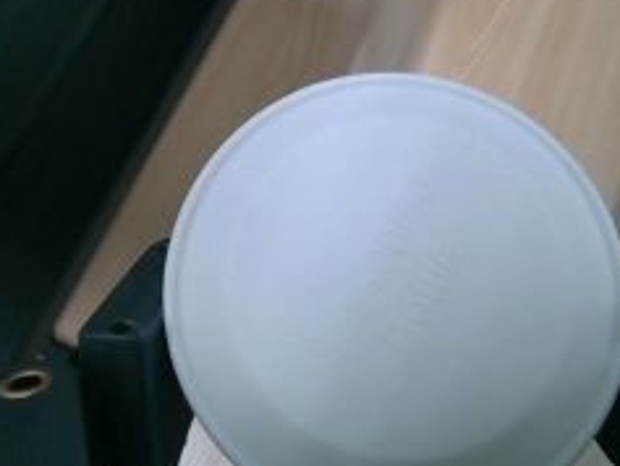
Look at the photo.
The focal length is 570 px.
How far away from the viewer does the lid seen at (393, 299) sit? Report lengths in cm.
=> 8.1
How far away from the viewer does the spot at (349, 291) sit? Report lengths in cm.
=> 8.1
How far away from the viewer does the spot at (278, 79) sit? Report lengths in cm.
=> 51.0
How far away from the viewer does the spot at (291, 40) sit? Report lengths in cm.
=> 52.3
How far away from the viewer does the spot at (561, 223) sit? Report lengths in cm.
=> 8.2
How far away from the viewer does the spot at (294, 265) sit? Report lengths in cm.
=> 8.2
